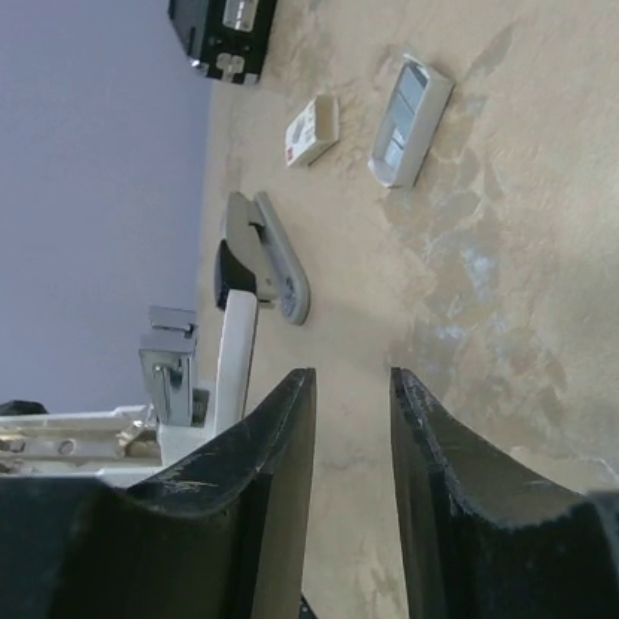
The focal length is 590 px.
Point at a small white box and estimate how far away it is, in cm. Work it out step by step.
Location: (315, 130)
Endpoints: (311, 102), (311, 163)
Size in pixels = 163 - 102 = 61 px
Physical size ≈ 4.2 cm
Depth = focal length * physical size / size in pixels = 590 * 4.2 / 61 = 40.6 cm
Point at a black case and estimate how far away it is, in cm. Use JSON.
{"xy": [221, 6], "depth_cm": 49.0}
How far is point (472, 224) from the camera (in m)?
0.252
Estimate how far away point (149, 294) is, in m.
0.771
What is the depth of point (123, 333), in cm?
76.4
